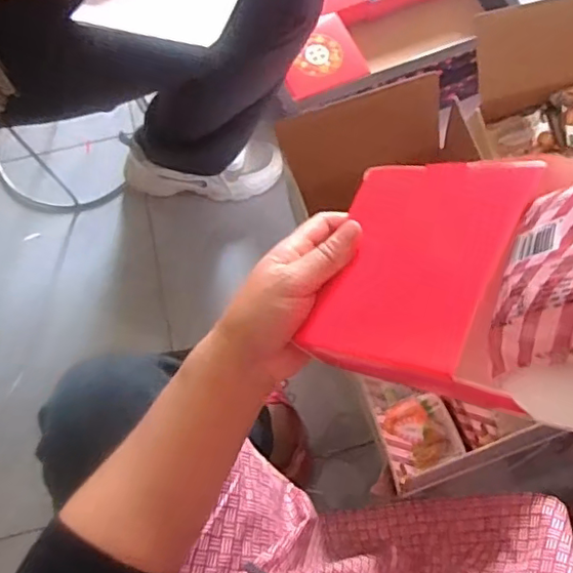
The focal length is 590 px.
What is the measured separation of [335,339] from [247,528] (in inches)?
8.27

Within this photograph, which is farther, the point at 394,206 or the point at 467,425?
the point at 467,425

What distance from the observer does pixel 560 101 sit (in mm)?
778

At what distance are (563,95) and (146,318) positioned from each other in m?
0.698

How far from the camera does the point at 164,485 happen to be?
1.165 feet

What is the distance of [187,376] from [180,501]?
0.249 ft

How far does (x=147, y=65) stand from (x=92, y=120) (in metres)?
0.375

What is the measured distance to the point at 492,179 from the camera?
0.333m

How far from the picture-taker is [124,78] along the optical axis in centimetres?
73.6

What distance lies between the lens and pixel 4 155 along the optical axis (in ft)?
3.480

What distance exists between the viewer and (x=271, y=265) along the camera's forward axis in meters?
0.368

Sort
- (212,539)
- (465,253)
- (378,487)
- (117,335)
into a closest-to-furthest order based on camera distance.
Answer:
(465,253), (212,539), (378,487), (117,335)

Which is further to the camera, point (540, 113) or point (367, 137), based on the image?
point (540, 113)

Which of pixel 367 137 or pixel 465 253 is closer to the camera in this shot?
pixel 465 253

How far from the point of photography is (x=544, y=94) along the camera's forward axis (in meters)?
0.782

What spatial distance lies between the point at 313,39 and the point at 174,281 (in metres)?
0.441

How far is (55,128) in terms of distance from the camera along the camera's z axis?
104.5 centimetres

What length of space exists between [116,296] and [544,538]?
28.37 inches

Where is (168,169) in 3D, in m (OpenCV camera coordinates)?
(-0.176, -0.176, 0.935)

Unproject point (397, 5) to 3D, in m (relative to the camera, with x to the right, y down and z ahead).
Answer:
(0.193, -0.476, 1.021)

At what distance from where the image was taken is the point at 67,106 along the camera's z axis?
2.328ft

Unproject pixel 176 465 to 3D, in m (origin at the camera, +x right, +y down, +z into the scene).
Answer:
(-0.065, 0.109, 0.358)

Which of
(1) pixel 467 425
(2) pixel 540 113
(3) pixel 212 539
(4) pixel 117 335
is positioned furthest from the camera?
(4) pixel 117 335
